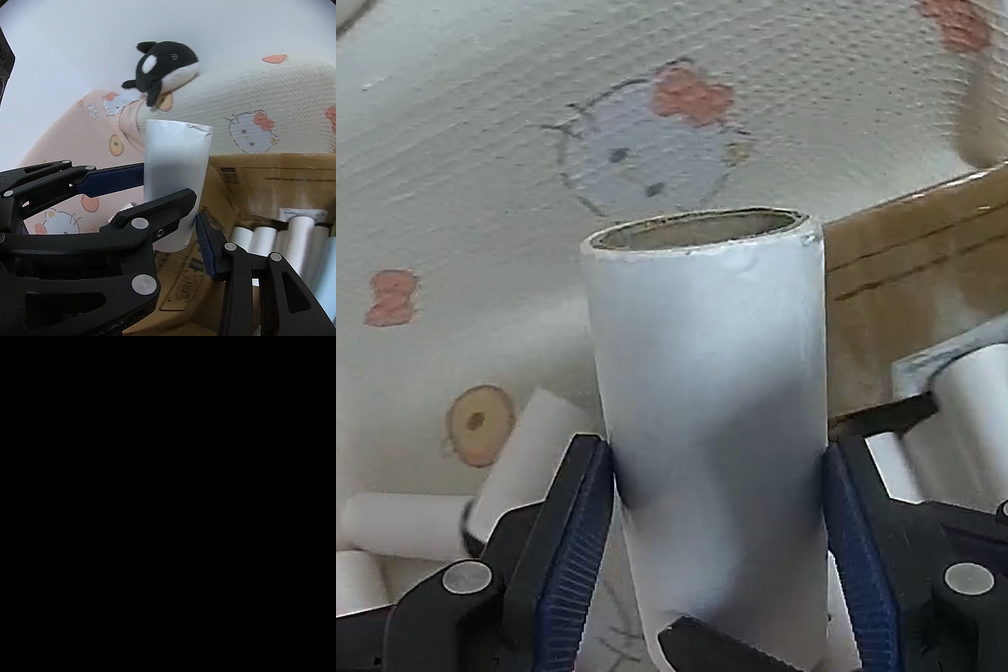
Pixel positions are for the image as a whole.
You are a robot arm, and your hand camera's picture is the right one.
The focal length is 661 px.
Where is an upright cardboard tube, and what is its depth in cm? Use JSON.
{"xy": [706, 409], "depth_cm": 10.6}
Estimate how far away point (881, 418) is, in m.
0.312
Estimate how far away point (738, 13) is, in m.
0.310
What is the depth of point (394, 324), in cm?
39.8
